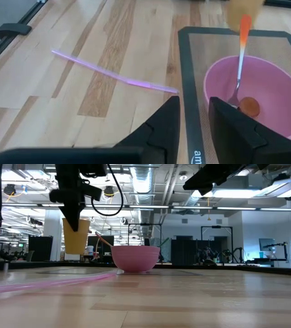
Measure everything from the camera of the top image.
Question: Left/right offset of the orange-handled utensil @ (x=244, y=33) with respect to the end effector? A rough figure will do. Spell it out.
Answer: four inches right

Question: Left/right offset of the straw @ (x=139, y=83) with respect to the end effector? A rough figure will do. Spell it out.
Answer: three inches left

Question: Forward gap along the tool axis between gripper tips and the orange-handled utensil @ (x=244, y=33)? A rough figure will do. Spell it out.
Answer: ten inches

